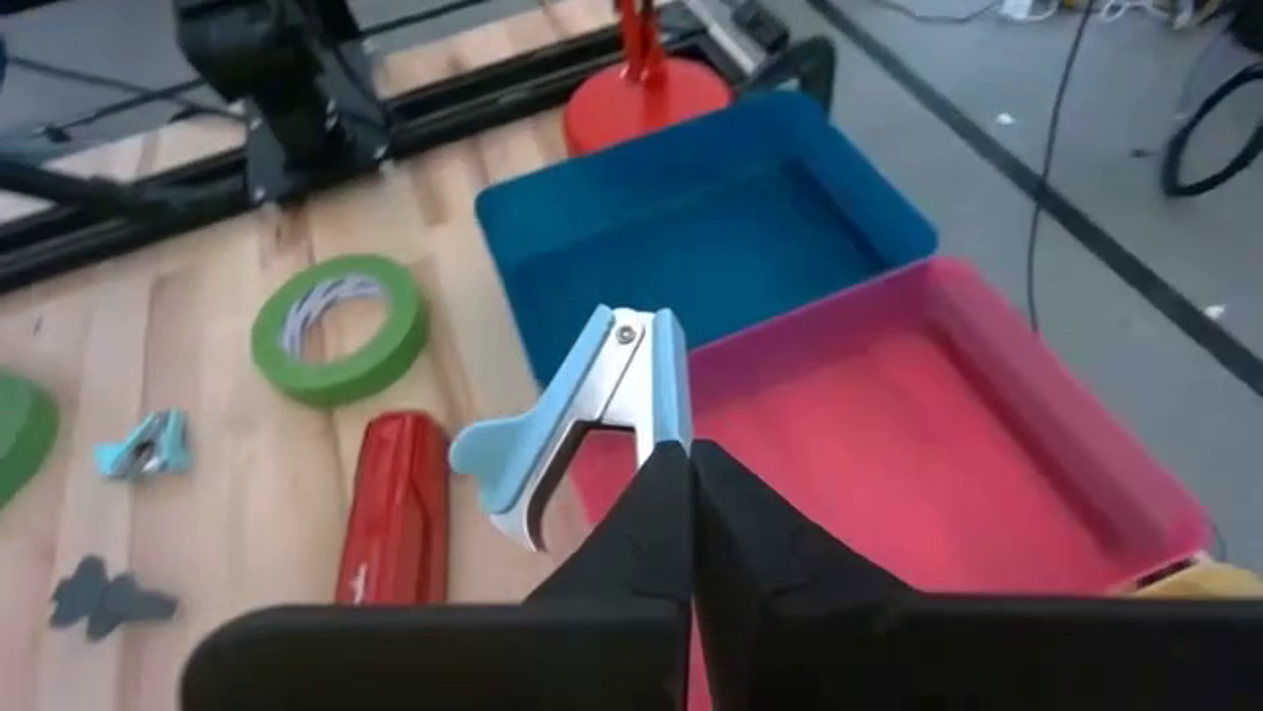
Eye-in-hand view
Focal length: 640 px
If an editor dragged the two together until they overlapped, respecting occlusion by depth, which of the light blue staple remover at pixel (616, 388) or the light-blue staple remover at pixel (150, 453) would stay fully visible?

the light blue staple remover

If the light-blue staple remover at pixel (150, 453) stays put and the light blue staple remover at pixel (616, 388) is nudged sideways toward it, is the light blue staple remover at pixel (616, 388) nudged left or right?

left

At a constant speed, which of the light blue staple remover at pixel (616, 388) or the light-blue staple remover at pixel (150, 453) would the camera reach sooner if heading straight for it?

the light blue staple remover

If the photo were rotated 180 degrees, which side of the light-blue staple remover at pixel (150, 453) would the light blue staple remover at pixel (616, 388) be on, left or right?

left

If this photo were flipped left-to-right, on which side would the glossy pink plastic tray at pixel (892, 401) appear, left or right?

left

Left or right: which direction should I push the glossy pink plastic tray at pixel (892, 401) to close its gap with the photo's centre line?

left

